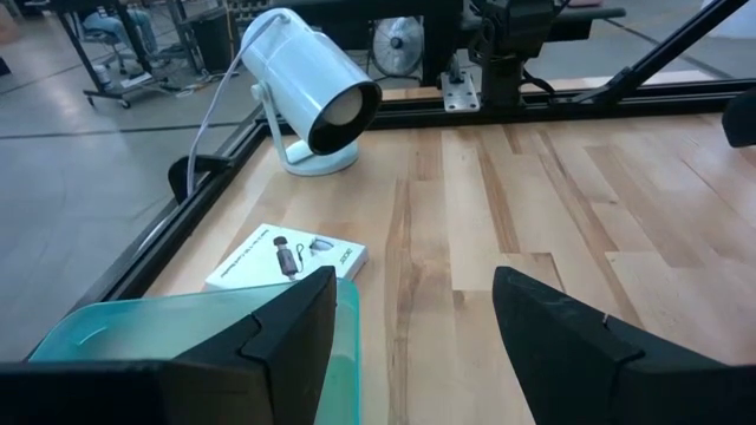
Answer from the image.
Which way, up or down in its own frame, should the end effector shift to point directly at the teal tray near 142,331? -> down
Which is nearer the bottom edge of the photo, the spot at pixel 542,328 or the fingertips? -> the spot at pixel 542,328
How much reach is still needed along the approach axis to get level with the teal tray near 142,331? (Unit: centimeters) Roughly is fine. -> 11cm
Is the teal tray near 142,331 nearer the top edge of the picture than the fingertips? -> no
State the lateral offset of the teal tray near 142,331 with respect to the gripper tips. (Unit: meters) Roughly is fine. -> 0.17m to the left
